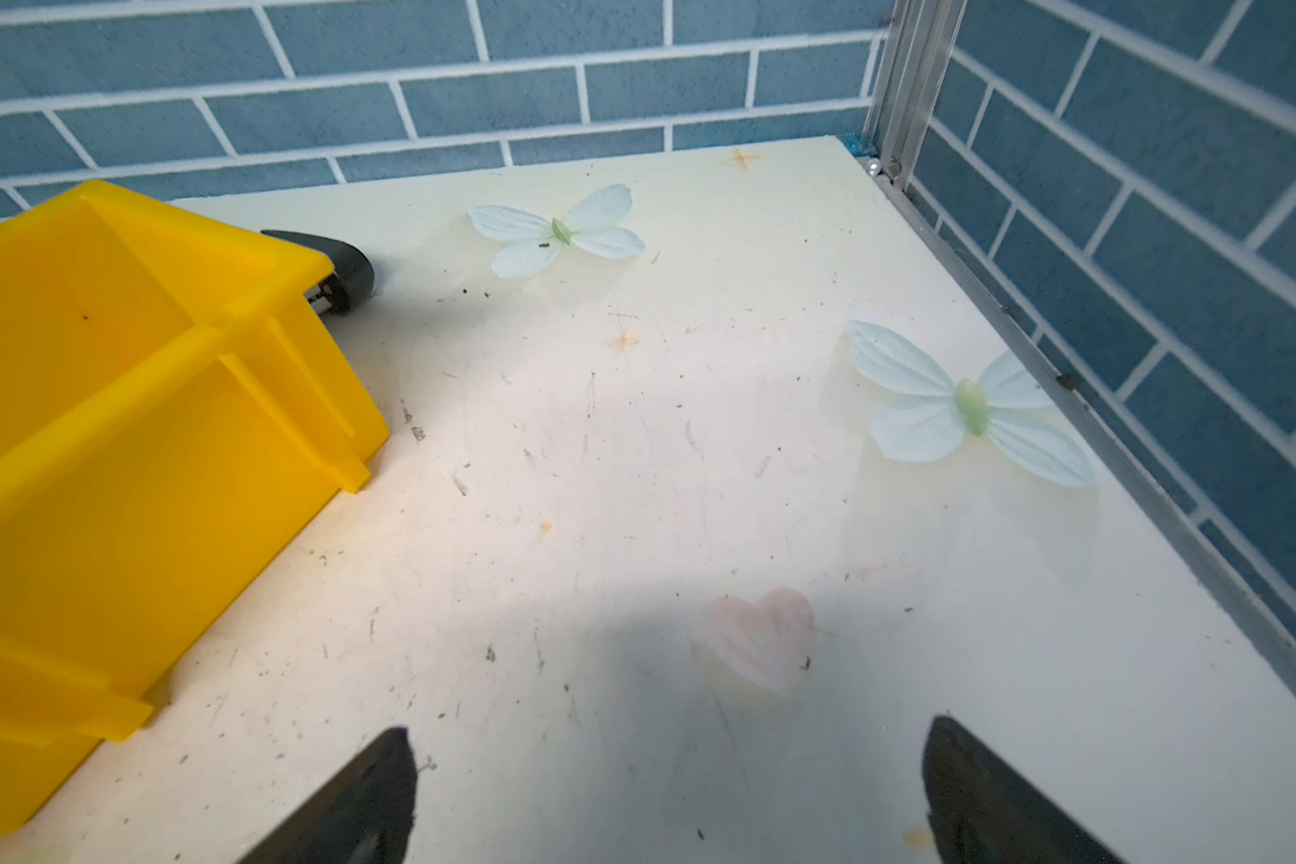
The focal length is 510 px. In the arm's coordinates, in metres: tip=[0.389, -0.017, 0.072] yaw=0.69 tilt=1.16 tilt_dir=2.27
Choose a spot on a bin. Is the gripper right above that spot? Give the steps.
Bin: pixel (150, 422)
Going straight down, the gripper lands at: (661, 802)
Gap right in the picture ≈ -0.132 m
Gap up in the picture ≈ 0.071 m
Picture right, in the arm's axes = (cos(yaw), sin(yaw)) = (cos(0.69), sin(0.69)) = (0.771, 0.637)
Picture up, in the arm's axes = (-sin(yaw), cos(yaw)) = (-0.637, 0.771)
Move = gap right × picture right + gap up × picture up = -0.132 × (0.771, 0.637) + 0.071 × (-0.637, 0.771) = (-0.147, -0.029) m
New position = tip + move = (0.389, -0.017) + (-0.147, -0.029) = (0.242, -0.046) m
Length of the move = √((-0.147)² + (-0.029)²) = 0.150 m
Lined up (within 0.02 m)? 0.150 ≥ 0.02, so no
